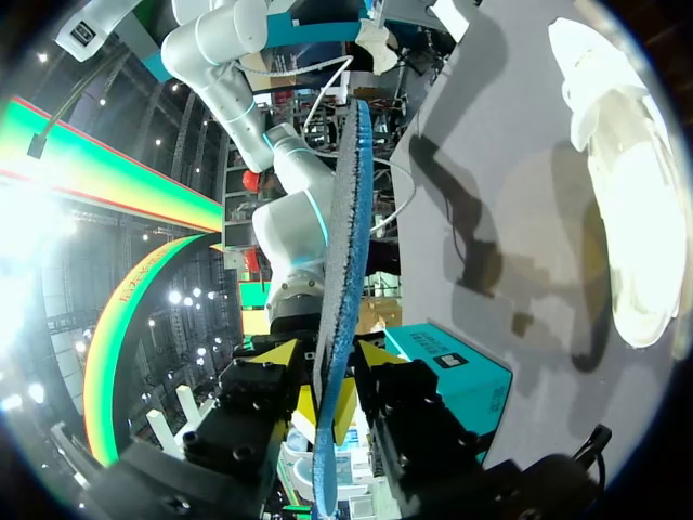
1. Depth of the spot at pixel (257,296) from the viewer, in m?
Close to 6.79m.
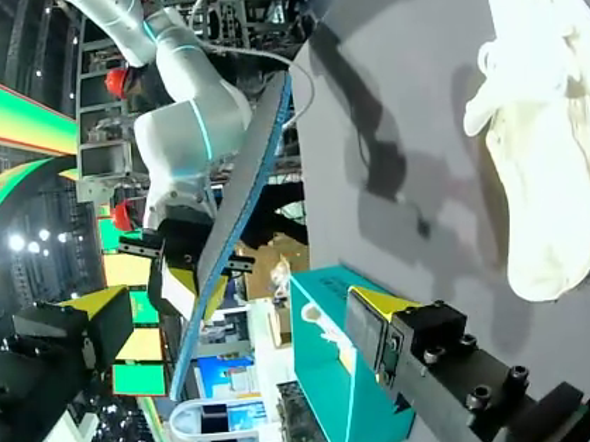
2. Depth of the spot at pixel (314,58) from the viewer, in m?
Close to 0.70m.
